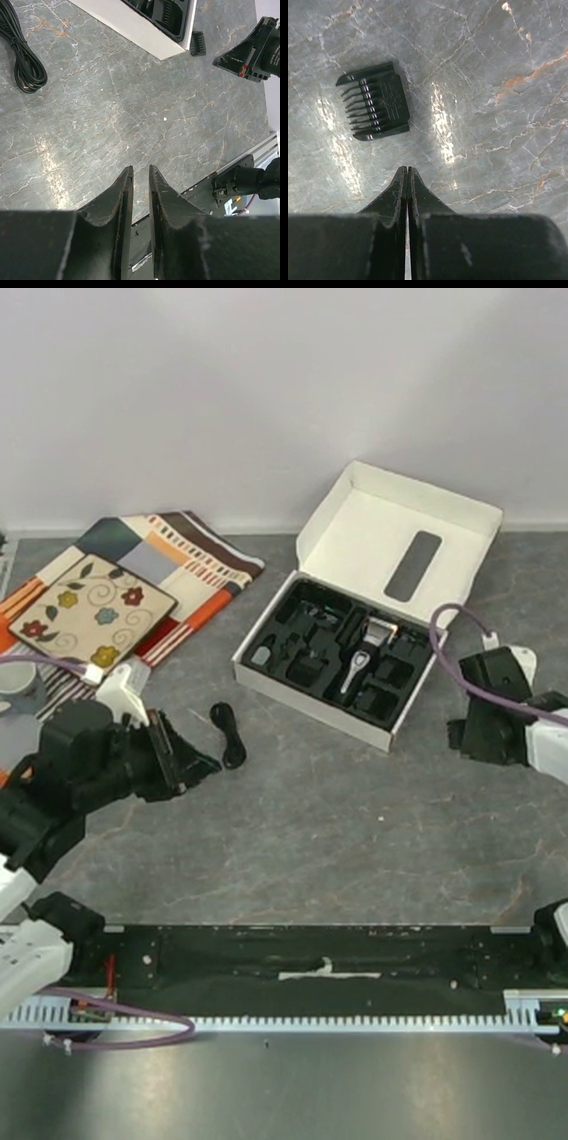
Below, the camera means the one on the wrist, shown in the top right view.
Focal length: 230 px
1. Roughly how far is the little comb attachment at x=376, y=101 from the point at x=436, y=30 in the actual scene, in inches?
2.4
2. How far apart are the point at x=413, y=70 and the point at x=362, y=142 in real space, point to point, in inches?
2.6
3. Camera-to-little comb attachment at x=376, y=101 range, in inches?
6.0
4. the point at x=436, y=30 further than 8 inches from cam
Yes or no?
no
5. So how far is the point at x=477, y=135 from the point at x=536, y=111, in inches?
1.9
